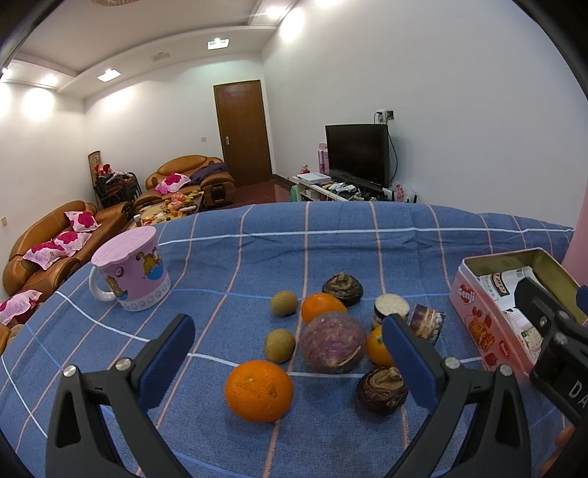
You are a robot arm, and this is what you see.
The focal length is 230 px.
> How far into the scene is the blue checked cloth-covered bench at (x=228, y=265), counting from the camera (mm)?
295 mm
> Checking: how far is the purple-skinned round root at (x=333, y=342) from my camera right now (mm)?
140 mm
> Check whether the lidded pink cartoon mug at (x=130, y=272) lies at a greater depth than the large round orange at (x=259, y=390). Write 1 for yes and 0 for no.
1
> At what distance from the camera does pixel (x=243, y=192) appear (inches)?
152.1 in
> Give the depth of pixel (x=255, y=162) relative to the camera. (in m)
4.086 m
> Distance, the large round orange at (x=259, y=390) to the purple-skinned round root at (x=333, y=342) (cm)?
5.7 cm
